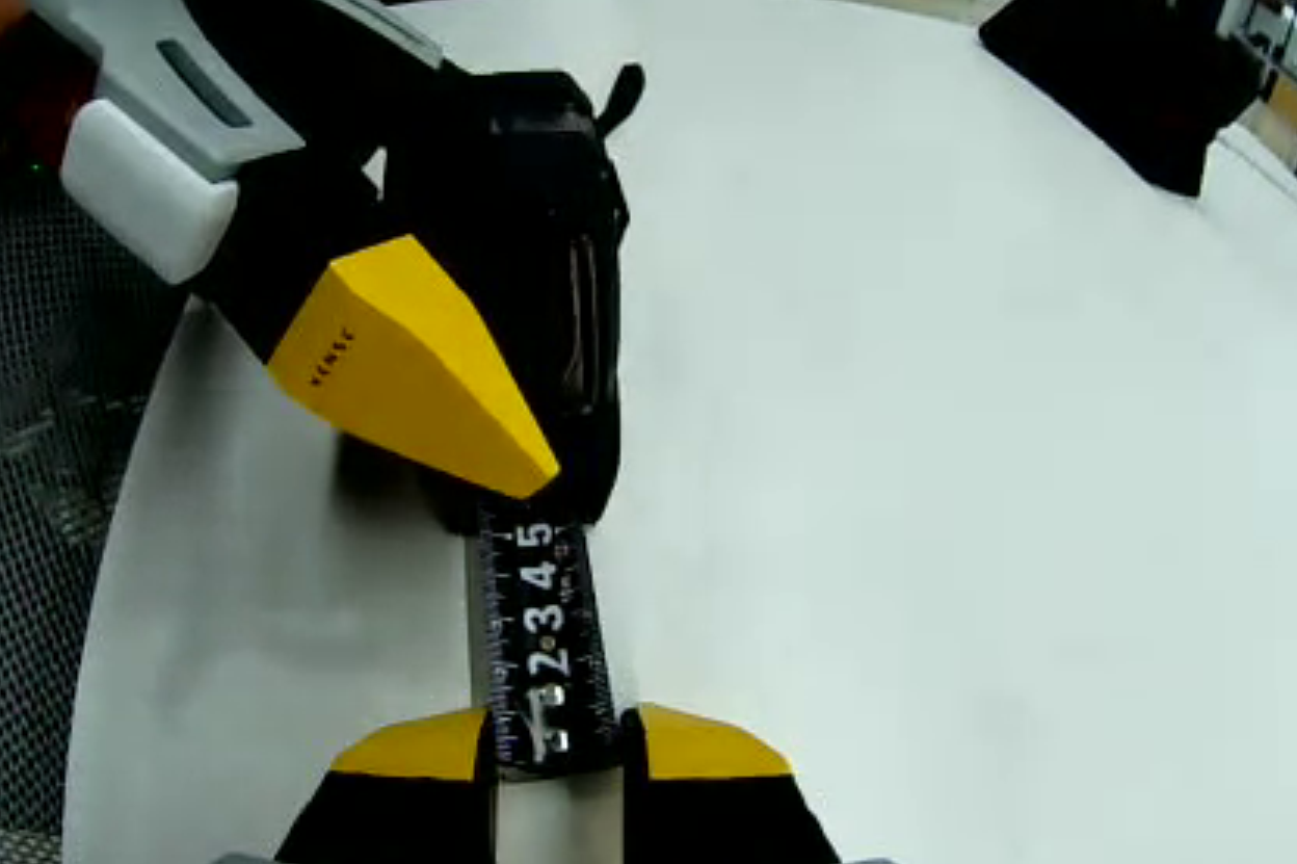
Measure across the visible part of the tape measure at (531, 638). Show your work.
Physical size ~ 2.3 cm
Edges: (483, 647), (600, 626)
Size in pixels = sqrt((600 - 483)**2 + (647 - 626)**2) = 119 px
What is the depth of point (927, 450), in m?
0.17
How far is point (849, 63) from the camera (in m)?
0.35
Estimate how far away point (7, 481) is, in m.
0.14
